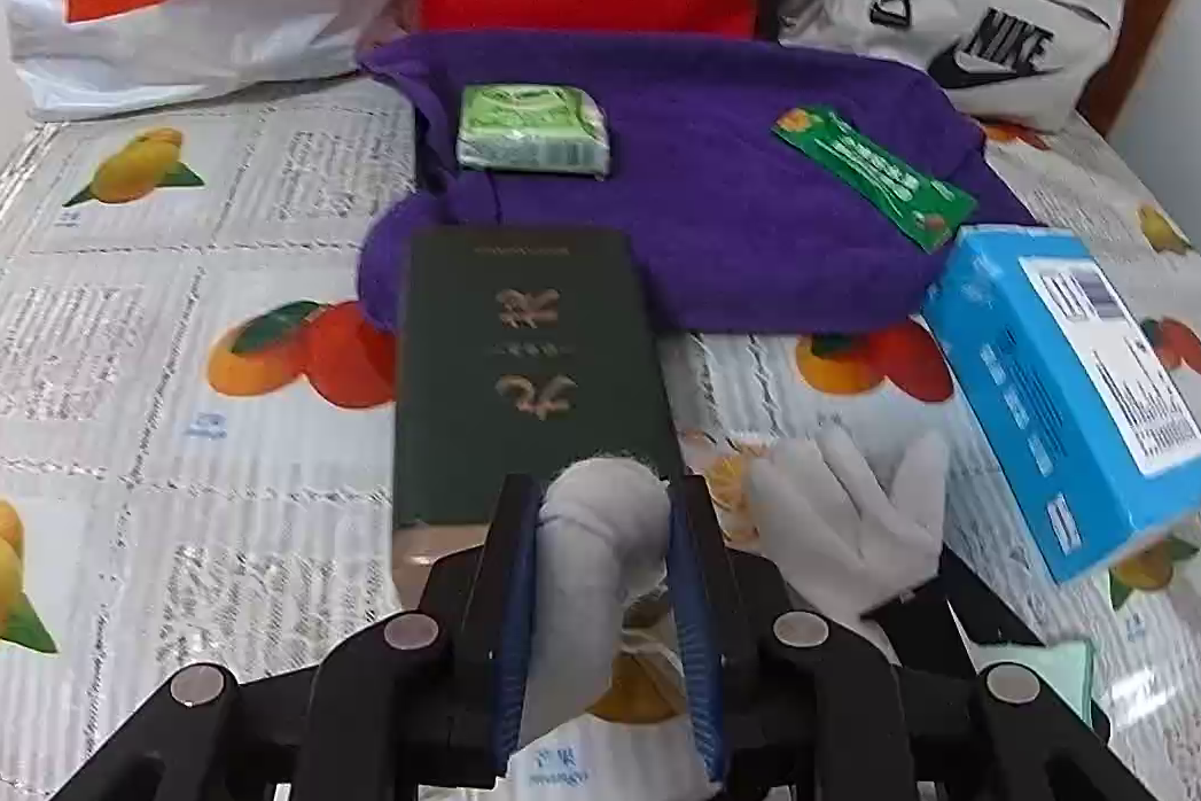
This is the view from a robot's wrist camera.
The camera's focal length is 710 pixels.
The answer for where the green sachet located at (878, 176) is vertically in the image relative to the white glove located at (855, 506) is up.
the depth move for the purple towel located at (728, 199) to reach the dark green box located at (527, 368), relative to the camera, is closer
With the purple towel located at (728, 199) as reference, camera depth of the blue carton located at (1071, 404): closer.
